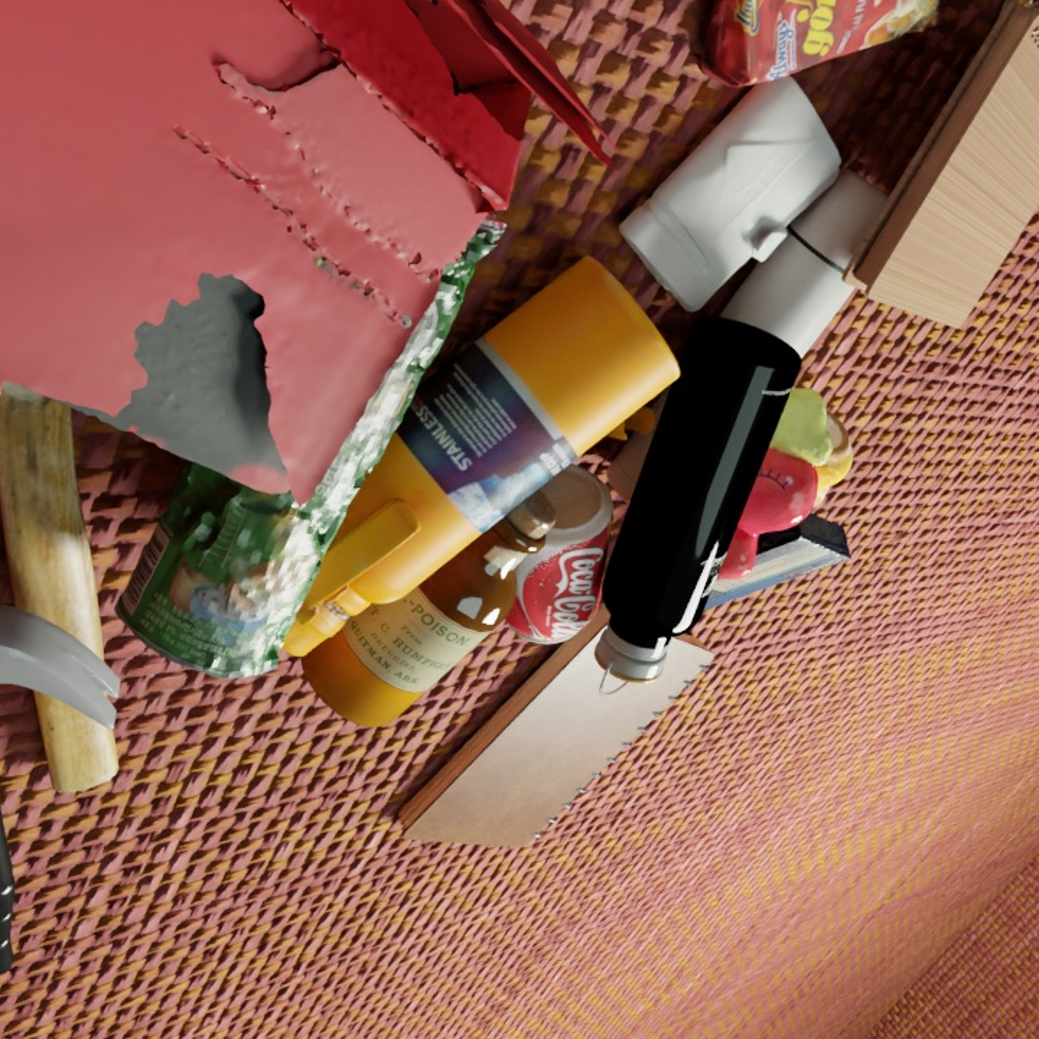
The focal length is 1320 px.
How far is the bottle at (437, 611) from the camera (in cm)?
70.7
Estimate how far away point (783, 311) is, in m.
0.731
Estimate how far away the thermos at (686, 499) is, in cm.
74.1
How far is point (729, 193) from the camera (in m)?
0.659
